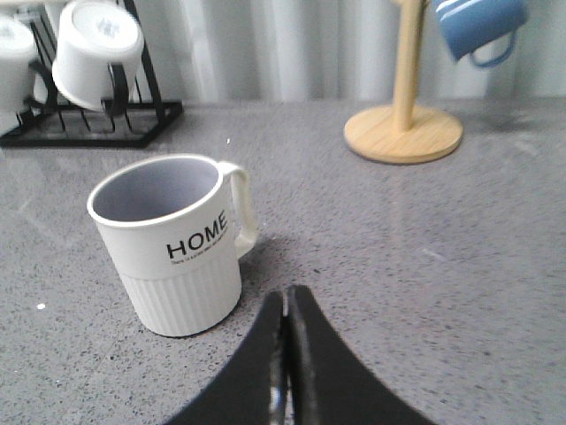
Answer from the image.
Camera-to-cup at pixel (172, 244) range? Answer in inches. Roughly is fine. -> 10
In this picture, how far from the camera is the surface at (249, 131)? Answer in inches. Roughly is fine. -> 22
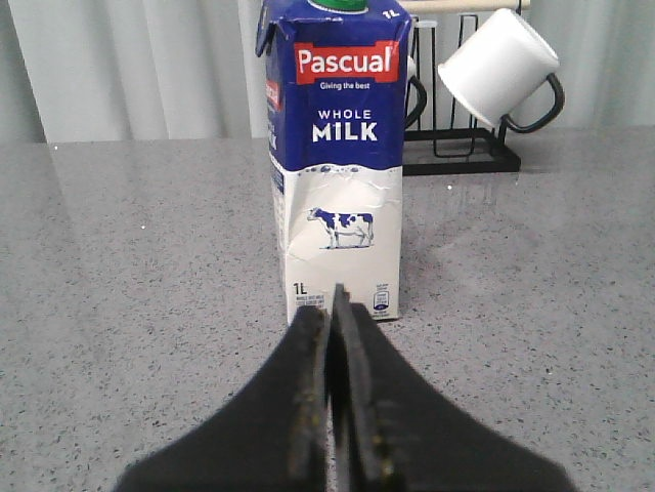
Camera-to-surface at (205, 287) range? Answer in inches. Roughly is fine. -> 15
In this picture, how far from the camera is the milk at pixel (338, 155)? Answer in inches. Roughly is fine. -> 11
